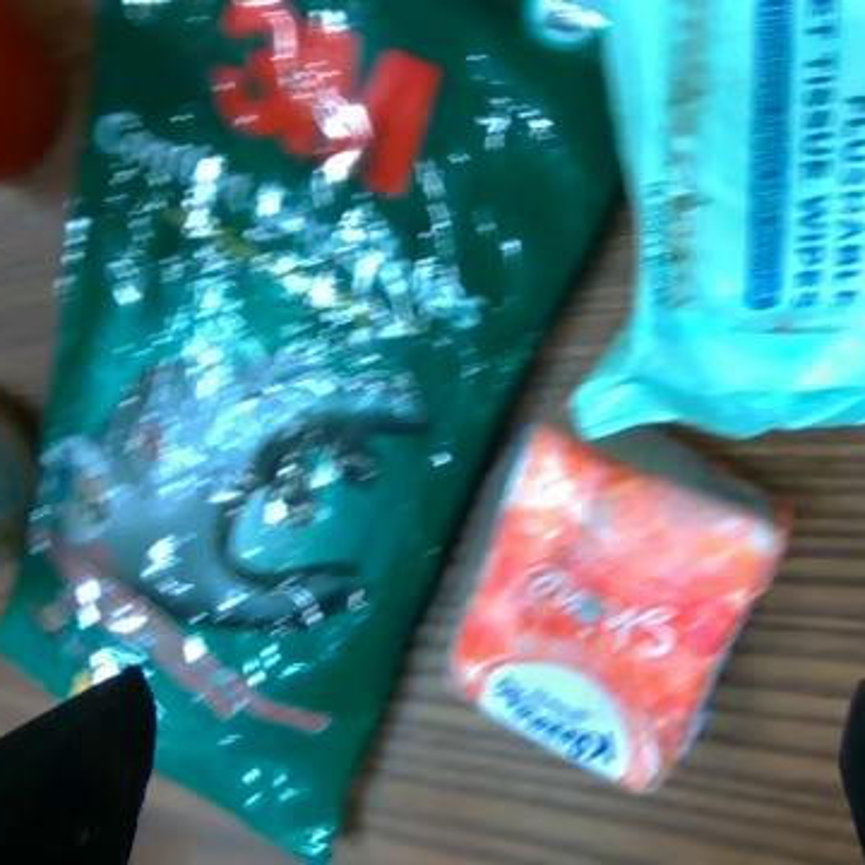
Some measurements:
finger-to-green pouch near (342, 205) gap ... 126 mm.
